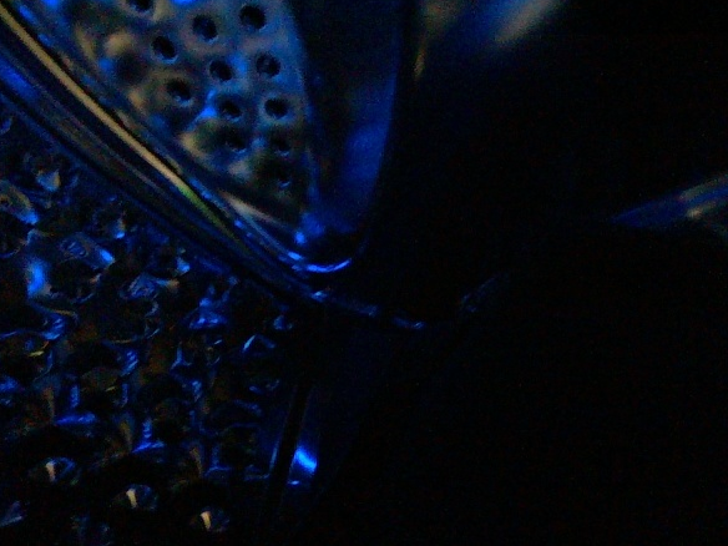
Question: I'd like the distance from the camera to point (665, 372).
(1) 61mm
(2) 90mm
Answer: 1

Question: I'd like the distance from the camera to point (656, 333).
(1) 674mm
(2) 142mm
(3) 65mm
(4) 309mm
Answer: 3

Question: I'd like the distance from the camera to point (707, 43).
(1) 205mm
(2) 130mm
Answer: 2

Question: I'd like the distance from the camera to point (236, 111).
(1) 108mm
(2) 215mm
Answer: 2

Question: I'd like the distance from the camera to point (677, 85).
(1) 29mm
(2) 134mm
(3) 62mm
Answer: 2

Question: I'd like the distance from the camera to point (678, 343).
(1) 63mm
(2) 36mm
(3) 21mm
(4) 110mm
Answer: 1

